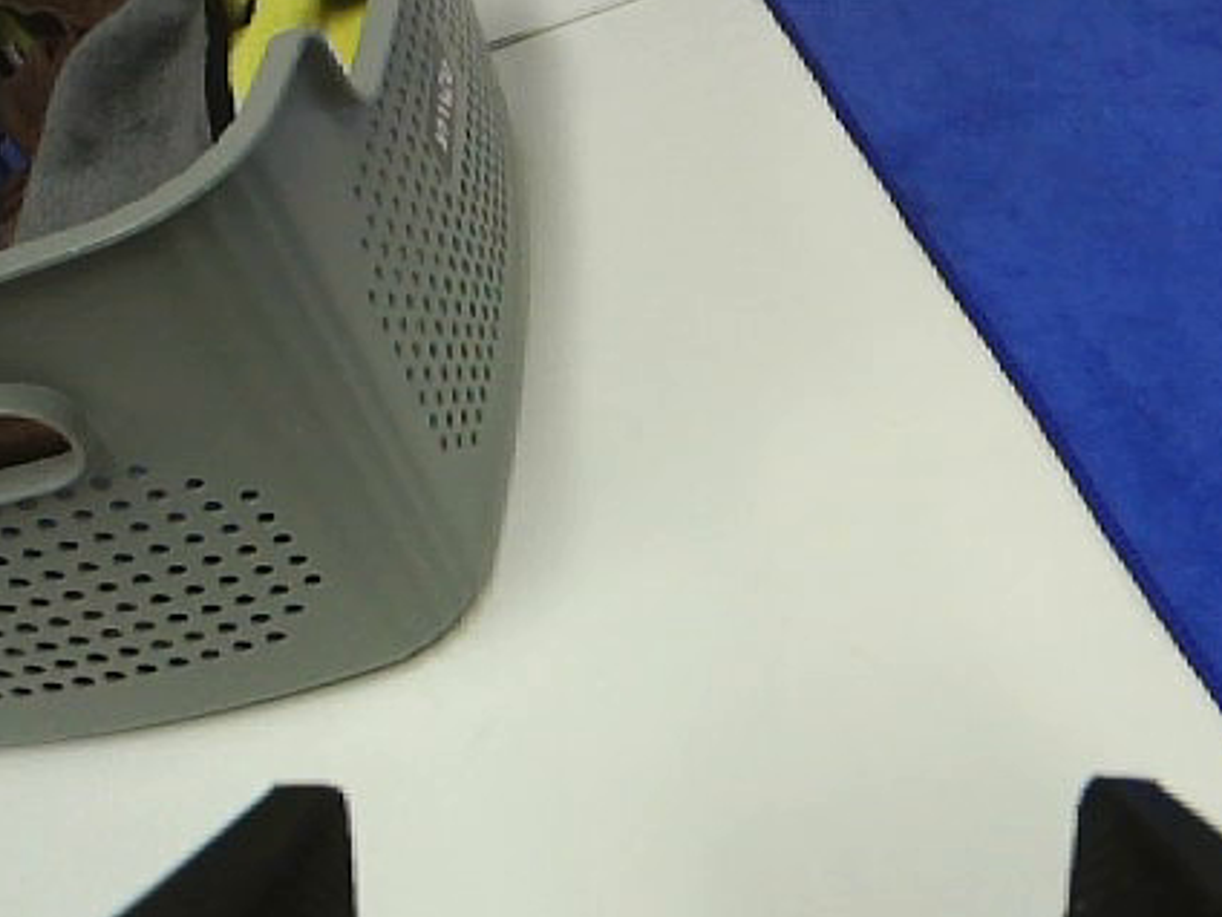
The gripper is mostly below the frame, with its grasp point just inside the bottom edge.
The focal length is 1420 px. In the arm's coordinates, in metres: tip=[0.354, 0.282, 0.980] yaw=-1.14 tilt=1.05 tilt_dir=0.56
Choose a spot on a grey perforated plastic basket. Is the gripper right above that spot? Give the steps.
Grey perforated plastic basket: pixel (168, 454)
Going straight down, the gripper lands: below the image
Error right in the image ~ -0.167 m
Error up in the image ~ 0.188 m
Image right, in the arm's axes = (cos(yaw), sin(yaw)) = (cos(-1.14), sin(-1.14)) = (0.418, -0.909)
Image up, in the arm's axes = (-sin(yaw), cos(yaw)) = (0.909, 0.418)
Move = error right * image right + error up * image up = -0.167 * (0.418, -0.909) + 0.188 * (0.909, 0.418) = (0.101, 0.230) m
Target = tip + move = (0.354, 0.282) + (0.101, 0.230) = (0.455, 0.512) m
Length of the move = sqrt(0.101**2 + 0.230**2) = 0.251 m
Lined up (within 0.02 m)? 0.251 >= 0.02, so no
